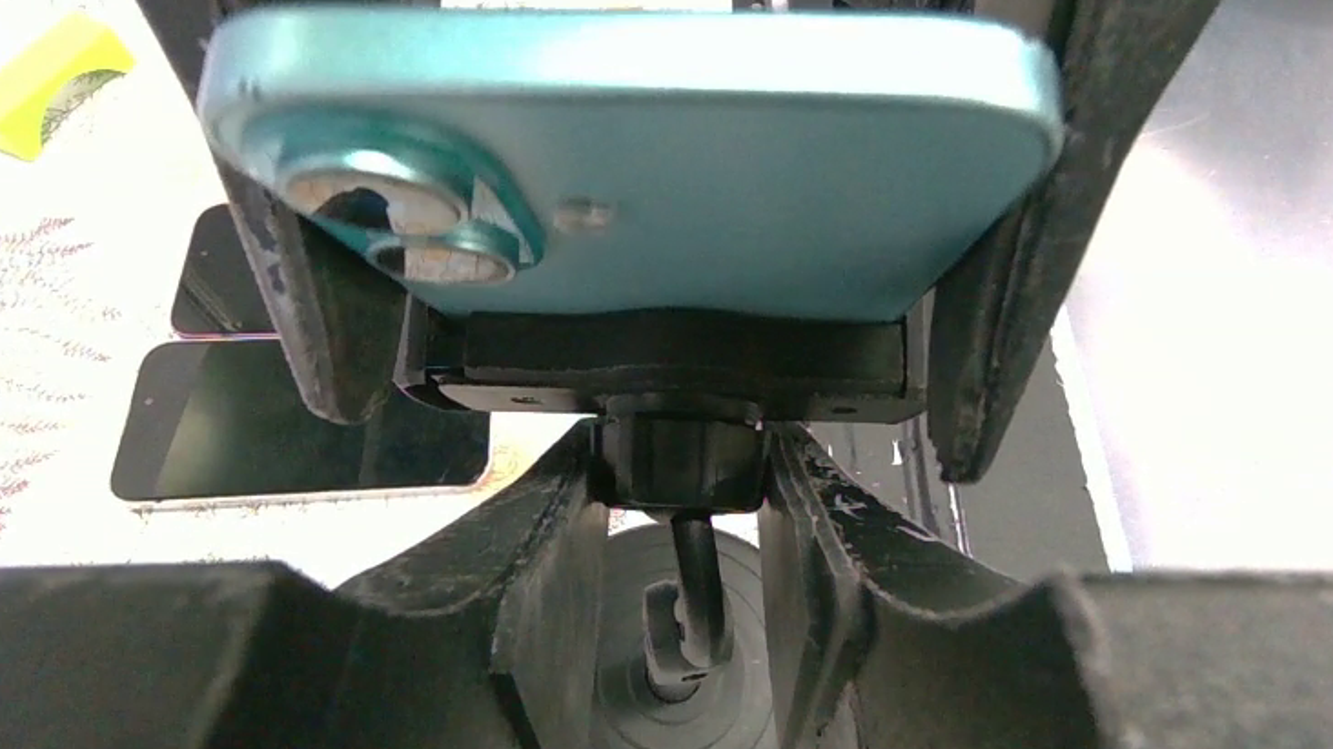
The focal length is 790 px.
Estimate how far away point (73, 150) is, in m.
0.388
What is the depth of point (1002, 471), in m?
0.332
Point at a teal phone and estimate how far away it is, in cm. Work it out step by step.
Position in the image: (563, 163)
Opposite edges: (223, 157), (1046, 170)
Size in pixels = √((1046 - 223)² + (170 - 157)²) = 823 px
Physical size ≈ 7.0 cm
Distance = focal length · physical size / size in pixels = 790 · 7.0 / 823 = 6.7 cm
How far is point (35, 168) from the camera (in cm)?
38.1
